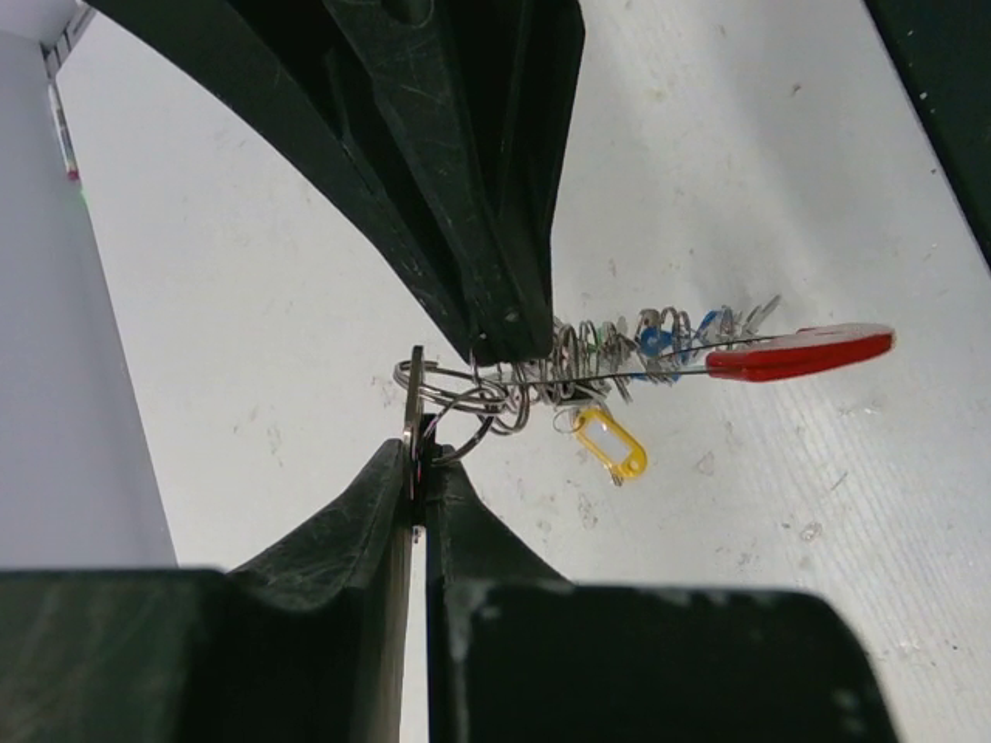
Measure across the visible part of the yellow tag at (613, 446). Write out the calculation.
Actual span: about 5.0 cm
Endpoints: (579, 412), (640, 474)
Apparent span = sqrt((640 - 579)^2 + (474 - 412)^2) = 87 px
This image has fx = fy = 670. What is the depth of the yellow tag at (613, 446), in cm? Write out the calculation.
Distance = focal length * actual span / apparent span = 670 * 5.0 / 87 = 38.5 cm
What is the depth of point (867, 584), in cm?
32.2
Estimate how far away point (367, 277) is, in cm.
50.7
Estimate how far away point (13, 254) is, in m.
0.724
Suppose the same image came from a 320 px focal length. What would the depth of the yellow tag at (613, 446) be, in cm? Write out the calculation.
Distance = focal length * actual span / apparent span = 320 * 5.0 / 87 = 18.4 cm
